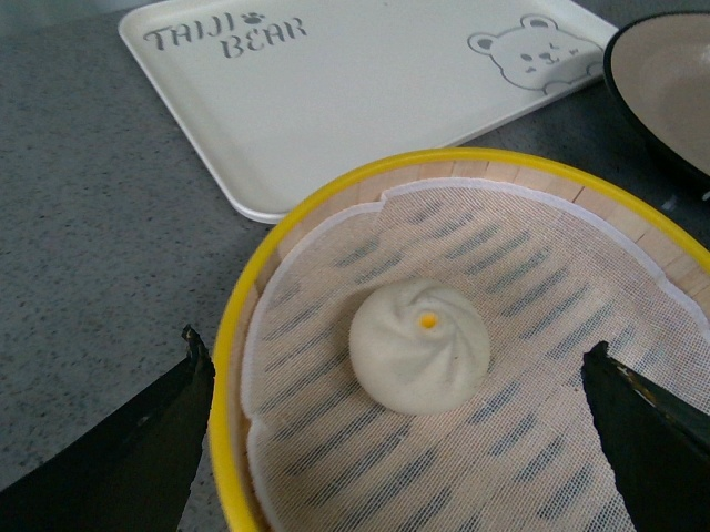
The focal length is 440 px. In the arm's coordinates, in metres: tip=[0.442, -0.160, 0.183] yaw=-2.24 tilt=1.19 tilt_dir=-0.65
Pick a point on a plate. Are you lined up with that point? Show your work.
Plate: at (657, 58)
Going straight down, the gripper lands at: (382, 467)
Gap right in the picture ≈ 0.215 m
Gap up in the picture ≈ 0.286 m
Picture right, in the arm's axes = (cos(yaw), sin(yaw)) = (cos(-2.24), sin(-2.24)) = (-0.620, -0.784)
Picture up, in the arm's axes = (-sin(yaw), cos(yaw)) = (0.784, -0.620)
Move = gap right × picture right + gap up × picture up = 0.215 × (-0.620, -0.784) + 0.286 × (0.784, -0.620) = (0.091, -0.346) m
Target = tip + move = (0.442, -0.160) + (0.091, -0.346) = (0.533, -0.506) m
Length of the move = √(0.091² + (-0.346)²) = 0.358 m
Lined up (within 0.02 m)? 0.358 ≥ 0.02, so no
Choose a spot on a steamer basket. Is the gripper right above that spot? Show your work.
Steamer basket: at (683, 259)
Going straight down, the gripper lands at: (382, 467)
Gap right in the picture ≈ 0.138 m
Gap up in the picture ≈ 0.082 m
Picture right, in the arm's axes = (cos(yaw), sin(yaw)) = (cos(-2.24), sin(-2.24)) = (-0.620, -0.784)
Picture up, in the arm's axes = (-sin(yaw), cos(yaw)) = (0.784, -0.620)
Move = gap right × picture right + gap up × picture up = 0.138 × (-0.620, -0.784) + 0.082 × (0.784, -0.620) = (-0.021, -0.159) m
Target = tip + move = (0.442, -0.160) + (-0.021, -0.159) = (0.421, -0.319) m
Length of the move = √((-0.021)² + (-0.159)²) = 0.160 m
Lined up (within 0.02 m)? 0.160 ≥ 0.02, so no
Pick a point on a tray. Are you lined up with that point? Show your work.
Tray: at (290, 94)
Going straight down, the gripper lands at: (382, 467)
Gap right in the picture ≈ -0.061 m
Gap up in the picture ≈ 0.267 m
Picture right, in the arm's axes = (cos(yaw), sin(yaw)) = (cos(-2.24), sin(-2.24)) = (-0.620, -0.784)
Picture up, in the arm's axes = (-sin(yaw), cos(yaw)) = (0.784, -0.620)
Move = gap right × picture right + gap up × picture up = -0.061 × (-0.620, -0.784) + 0.267 × (0.784, -0.620) = (0.247, -0.118) m
Target = tip + move = (0.442, -0.160) + (0.247, -0.118) = (0.689, -0.278) m
Length of the move = √(0.247² + (-0.118)²) = 0.274 m
Lined up (within 0.02 m)? 0.274 ≥ 0.02, so no
